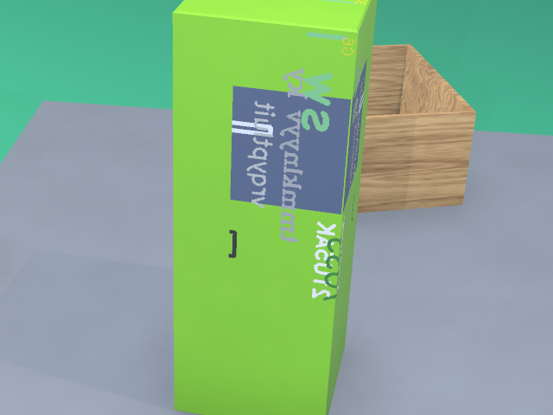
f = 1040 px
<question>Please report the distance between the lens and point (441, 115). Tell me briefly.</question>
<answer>Close to 65.7 centimetres.</answer>
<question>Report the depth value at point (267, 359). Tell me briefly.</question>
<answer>Roughly 47.4 centimetres from the viewpoint.</answer>
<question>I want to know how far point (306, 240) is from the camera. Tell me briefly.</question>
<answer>Roughly 44.0 centimetres.</answer>
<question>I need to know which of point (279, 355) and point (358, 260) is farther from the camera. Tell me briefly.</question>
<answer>Point (358, 260), it's more distant.</answer>
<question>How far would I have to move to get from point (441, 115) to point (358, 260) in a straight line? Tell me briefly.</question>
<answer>About 10.9 centimetres.</answer>
